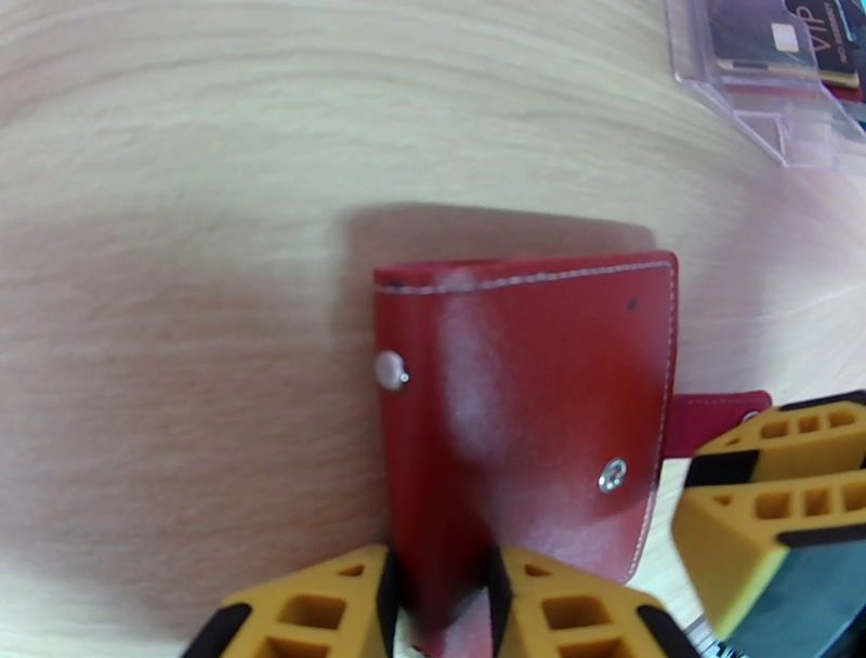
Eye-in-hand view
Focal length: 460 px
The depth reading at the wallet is eight centimetres.
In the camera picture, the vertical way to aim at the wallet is up.
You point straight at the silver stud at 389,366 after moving one centimetre to the left and five centimetres up.
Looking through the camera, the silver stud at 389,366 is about seven centimetres away.
